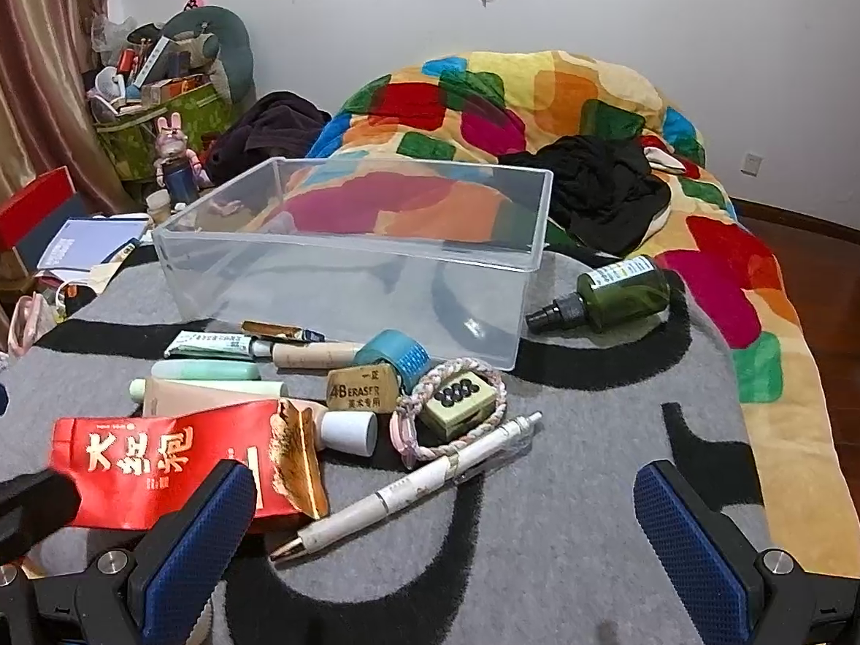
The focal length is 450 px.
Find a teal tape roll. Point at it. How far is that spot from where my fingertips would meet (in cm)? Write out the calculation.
Where the fingertips would meet: at (445, 464), depth ~ 12.9 cm
Teal tape roll: at (393, 351), depth ~ 22.1 cm
Ahead = object depth - fingertip depth = 22.1 - 12.9 = 9.2 cm
Right of the fingertips ~ -2.5 cm
Down from the fingertips ~ -3.1 cm
Distance = sqrt(ahead**2 + right**2 + down**2) = sqrt(9.2**2 + (-2.5)**2 + (-3.1)**2) = 10.0 cm
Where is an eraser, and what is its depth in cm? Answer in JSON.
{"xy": [364, 394], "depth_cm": 21.9}
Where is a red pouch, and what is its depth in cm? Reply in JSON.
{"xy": [160, 467], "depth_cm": 16.4}
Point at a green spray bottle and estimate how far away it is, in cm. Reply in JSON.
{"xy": [611, 292], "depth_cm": 26.7}
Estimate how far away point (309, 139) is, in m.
0.951
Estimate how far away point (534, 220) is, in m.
0.354
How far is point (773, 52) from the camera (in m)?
1.151
